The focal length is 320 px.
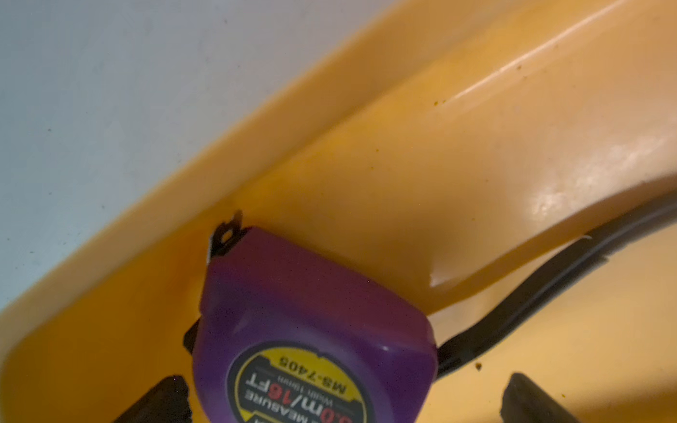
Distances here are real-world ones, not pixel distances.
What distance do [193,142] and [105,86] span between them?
0.106 ft

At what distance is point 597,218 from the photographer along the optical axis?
0.09m

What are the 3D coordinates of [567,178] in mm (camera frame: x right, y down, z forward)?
(65, -9, 90)

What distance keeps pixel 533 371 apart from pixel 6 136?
0.21 meters

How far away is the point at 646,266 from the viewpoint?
9.5 cm

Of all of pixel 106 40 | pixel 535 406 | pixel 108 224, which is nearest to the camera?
pixel 535 406

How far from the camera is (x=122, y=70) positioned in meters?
0.10

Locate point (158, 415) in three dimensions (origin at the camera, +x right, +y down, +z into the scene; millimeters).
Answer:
(-45, 47, 82)

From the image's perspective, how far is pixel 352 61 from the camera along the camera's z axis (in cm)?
9.0

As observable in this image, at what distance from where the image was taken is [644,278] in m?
0.10

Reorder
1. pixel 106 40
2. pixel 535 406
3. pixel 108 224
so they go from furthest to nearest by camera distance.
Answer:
pixel 108 224, pixel 106 40, pixel 535 406

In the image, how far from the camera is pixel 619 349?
106 mm

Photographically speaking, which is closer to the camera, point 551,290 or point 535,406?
point 535,406

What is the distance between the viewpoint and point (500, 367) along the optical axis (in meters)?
0.12

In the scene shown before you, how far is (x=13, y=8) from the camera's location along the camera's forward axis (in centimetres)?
10.4

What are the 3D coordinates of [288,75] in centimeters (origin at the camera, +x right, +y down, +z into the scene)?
(-1.4, -3.7, 9.5)

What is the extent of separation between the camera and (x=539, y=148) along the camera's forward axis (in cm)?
8.8

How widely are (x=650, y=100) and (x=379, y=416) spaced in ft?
0.35

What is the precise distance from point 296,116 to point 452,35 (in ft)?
0.16

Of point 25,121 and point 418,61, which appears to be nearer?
point 418,61

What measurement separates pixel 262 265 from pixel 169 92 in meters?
0.06

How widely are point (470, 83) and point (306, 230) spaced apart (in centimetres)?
6.7

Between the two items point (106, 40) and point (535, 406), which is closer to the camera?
point (535, 406)
